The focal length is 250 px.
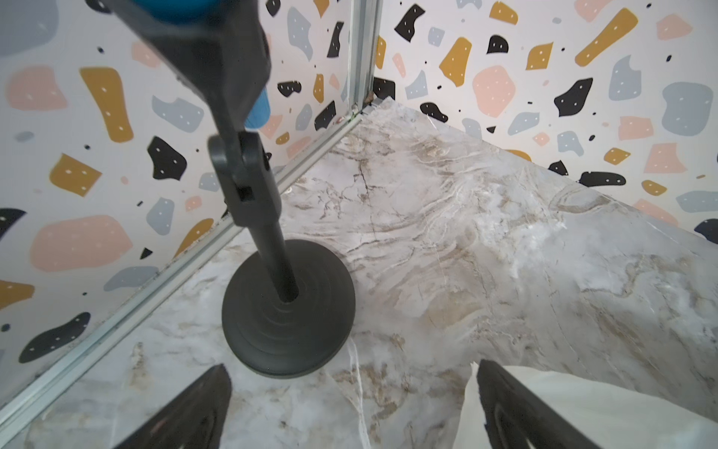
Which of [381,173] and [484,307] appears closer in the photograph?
[484,307]

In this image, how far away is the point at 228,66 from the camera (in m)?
0.07

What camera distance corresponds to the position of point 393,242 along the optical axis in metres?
0.27

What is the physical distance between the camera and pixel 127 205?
8.96 inches

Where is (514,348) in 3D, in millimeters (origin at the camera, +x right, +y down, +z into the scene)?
(141, 92, 223)

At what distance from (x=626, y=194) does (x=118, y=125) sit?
57.6cm

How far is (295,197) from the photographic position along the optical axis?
0.970 feet

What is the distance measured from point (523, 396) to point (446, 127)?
1.297 ft

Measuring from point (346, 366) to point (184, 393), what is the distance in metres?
0.15

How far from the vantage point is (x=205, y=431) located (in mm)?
80

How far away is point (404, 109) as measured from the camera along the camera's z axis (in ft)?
1.34

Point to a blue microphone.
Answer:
(258,109)

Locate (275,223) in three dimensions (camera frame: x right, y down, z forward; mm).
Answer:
(-40, -6, 127)

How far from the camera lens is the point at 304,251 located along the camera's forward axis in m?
0.24

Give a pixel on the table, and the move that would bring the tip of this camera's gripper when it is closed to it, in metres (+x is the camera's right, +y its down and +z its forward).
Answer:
[485, 232], offset (0.150, -0.056, 0.194)

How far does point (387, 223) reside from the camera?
285 mm

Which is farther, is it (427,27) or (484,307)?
(427,27)

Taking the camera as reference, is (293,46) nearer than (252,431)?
No

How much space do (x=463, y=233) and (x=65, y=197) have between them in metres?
0.35

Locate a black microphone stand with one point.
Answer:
(288,322)

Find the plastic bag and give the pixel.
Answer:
[621, 412]
